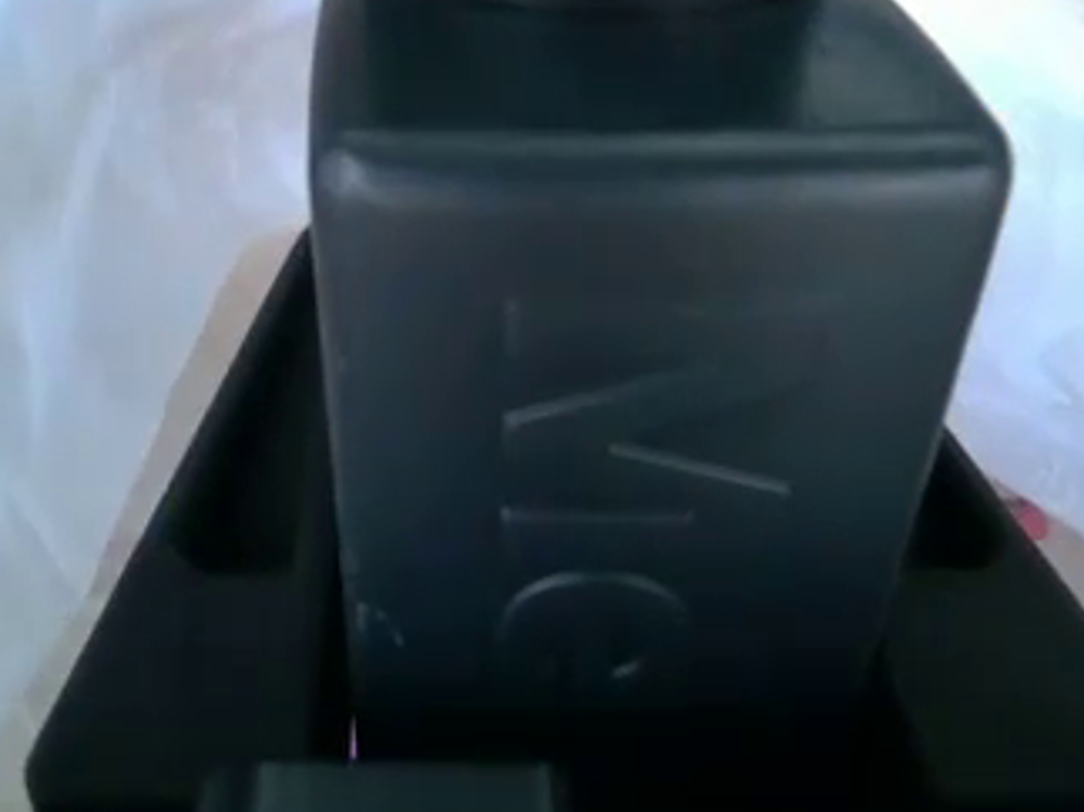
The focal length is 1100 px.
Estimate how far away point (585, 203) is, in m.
0.054
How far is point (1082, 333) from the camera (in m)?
0.200
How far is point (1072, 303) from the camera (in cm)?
20.2
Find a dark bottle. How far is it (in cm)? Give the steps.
Location: (662, 156)
Endpoints: (313, 229), (995, 229)
Span in the image = 995 - 313 = 682 px
Actual span ≈ 3.5 cm
Distance = focal length * actual span / span in the image = 1100 * 3.5 / 682 = 5.6 cm
